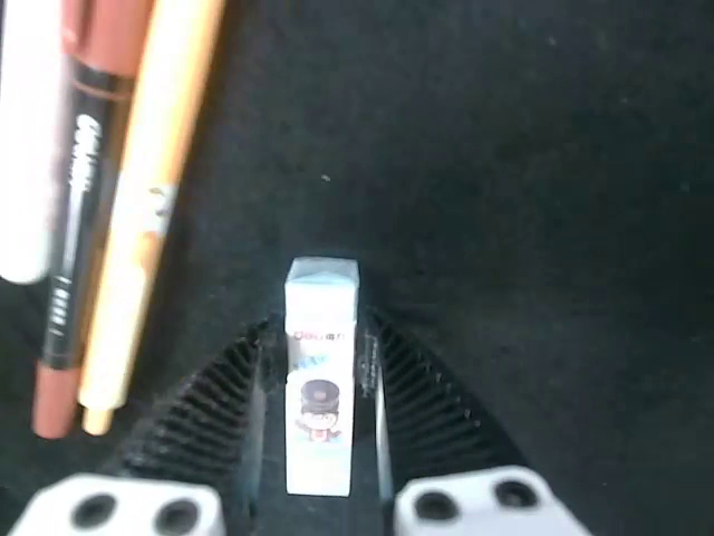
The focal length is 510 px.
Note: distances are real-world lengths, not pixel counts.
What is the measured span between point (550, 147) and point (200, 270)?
0.09 metres

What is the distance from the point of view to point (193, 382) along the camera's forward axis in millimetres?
99

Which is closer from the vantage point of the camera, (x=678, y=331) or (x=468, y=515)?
(x=468, y=515)

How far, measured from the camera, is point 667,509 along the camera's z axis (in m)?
0.16

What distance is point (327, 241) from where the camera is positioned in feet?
0.40

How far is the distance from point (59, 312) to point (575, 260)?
126 millimetres

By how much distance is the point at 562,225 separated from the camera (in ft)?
0.39

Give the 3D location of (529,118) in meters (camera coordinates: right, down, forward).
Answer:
(0.038, -0.030, 0.108)

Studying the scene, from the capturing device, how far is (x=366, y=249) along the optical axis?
0.12 meters

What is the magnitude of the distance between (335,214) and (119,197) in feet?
0.16

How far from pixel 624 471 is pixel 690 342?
1.90 inches

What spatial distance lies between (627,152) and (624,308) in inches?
1.59

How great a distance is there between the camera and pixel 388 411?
99 mm

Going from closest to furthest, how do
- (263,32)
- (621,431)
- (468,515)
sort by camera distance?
(468,515) → (263,32) → (621,431)

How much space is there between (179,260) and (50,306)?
0.03 meters

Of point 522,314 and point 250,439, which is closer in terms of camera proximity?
point 250,439

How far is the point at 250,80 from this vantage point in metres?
0.11

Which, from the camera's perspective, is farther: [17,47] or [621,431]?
[621,431]

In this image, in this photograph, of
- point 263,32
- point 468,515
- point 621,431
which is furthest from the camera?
point 621,431

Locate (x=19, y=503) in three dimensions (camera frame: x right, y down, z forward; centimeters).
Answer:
(-11.1, 8.2, 16.9)

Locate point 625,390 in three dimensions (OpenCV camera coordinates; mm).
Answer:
(75, 36, 139)

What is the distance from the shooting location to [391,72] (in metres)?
0.10

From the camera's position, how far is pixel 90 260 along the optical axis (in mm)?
121
